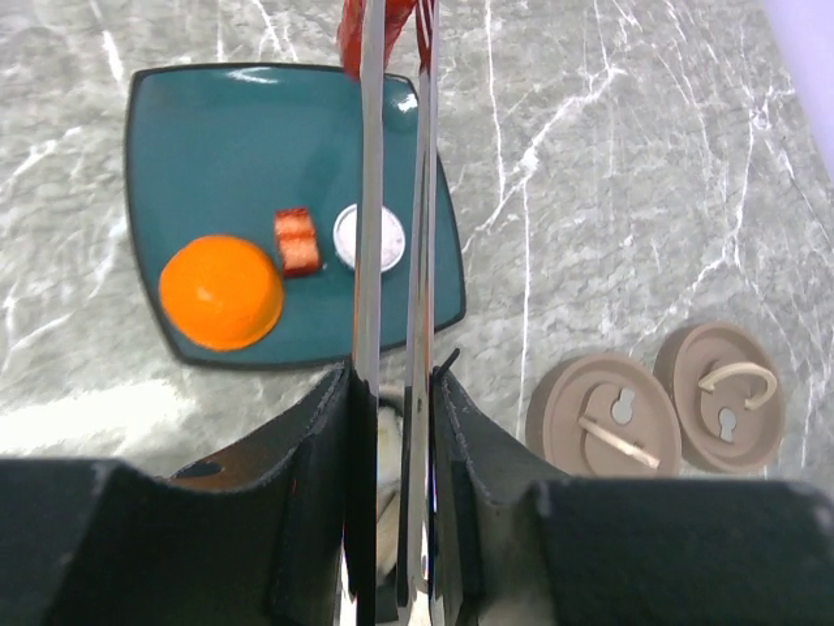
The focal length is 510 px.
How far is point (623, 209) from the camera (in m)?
0.413
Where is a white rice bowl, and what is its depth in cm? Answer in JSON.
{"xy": [391, 240], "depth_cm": 29.7}
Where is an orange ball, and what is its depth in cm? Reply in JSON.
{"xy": [220, 291], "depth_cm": 25.2}
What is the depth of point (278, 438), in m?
0.090
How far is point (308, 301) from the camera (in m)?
0.295
